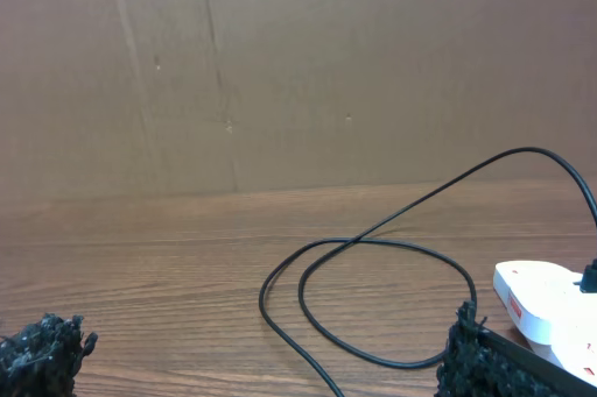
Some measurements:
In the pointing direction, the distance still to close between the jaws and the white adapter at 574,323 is 13.4 centimeters.
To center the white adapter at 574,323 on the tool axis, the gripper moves 21.6 centimeters to the right and 11.8 centimeters down.
